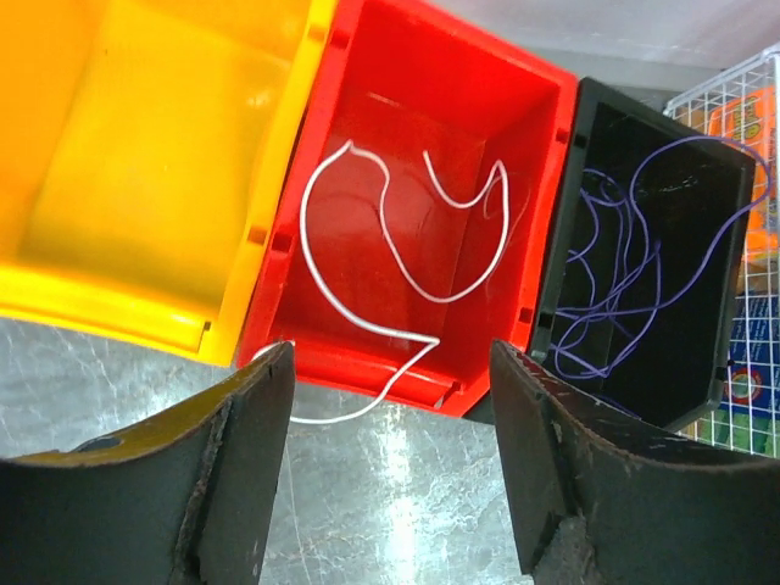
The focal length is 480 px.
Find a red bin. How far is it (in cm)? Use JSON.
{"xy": [412, 79], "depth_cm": 25.6}
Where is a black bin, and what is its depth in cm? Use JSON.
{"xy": [695, 185], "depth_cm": 28.6}
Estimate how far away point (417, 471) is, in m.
0.278
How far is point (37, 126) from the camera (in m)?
0.208
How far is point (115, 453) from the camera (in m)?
0.066
